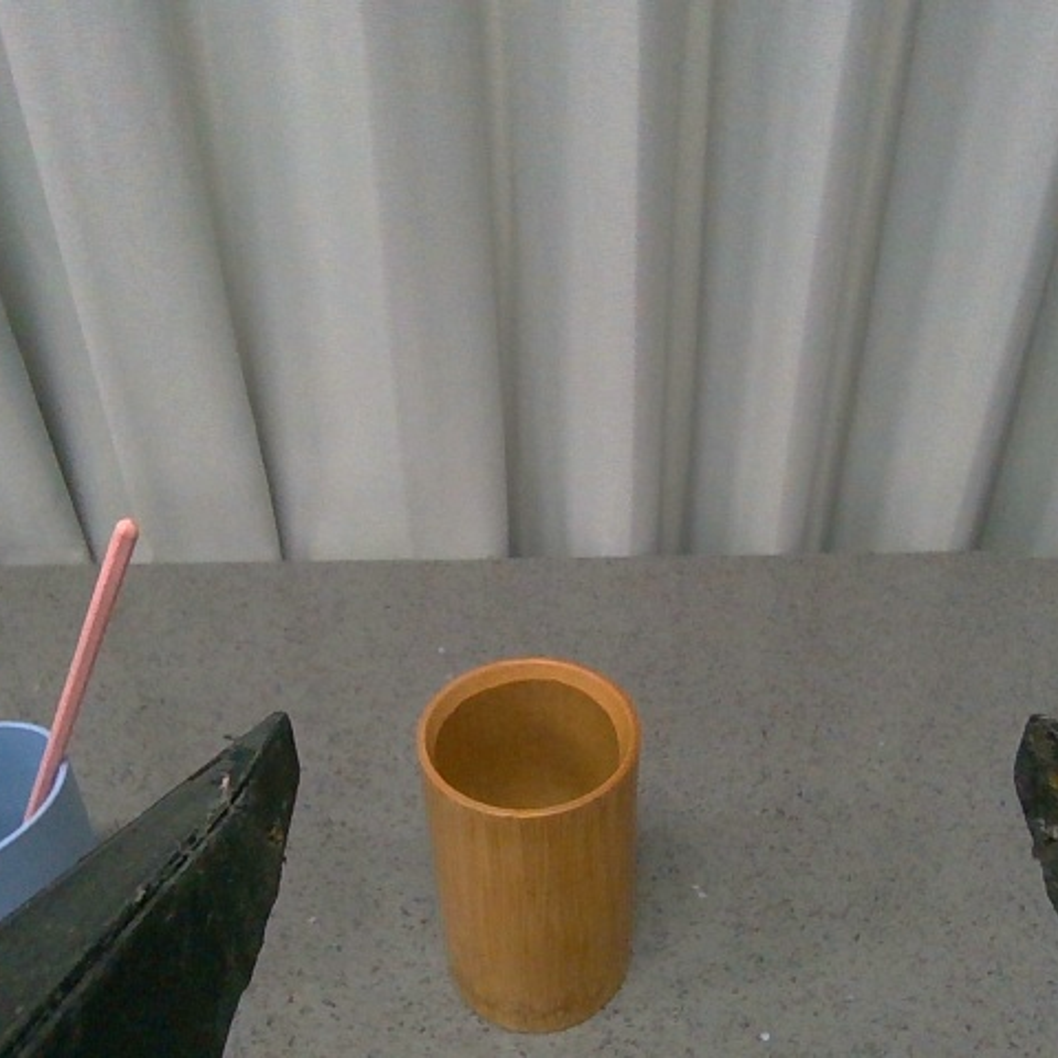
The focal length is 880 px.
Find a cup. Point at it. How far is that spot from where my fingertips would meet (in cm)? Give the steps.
Where the fingertips would meet: at (636, 736), depth: about 10.0 cm
Cup: at (530, 743), depth: about 35.8 cm
Ahead = object depth - fingertip depth = 35.8 - 10.0 = 25.8 cm
Right of the fingertips: about -2.3 cm
Down from the fingertips: about 6.1 cm
Straight-line distance = sqrt(ahead^2 + right^2 + down^2) = sqrt(25.8^2 + (-2.3)^2 + 6.1^2) = 26.6 cm
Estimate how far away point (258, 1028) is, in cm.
35.0
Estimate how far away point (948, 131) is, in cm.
54.6
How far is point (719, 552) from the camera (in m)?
0.698
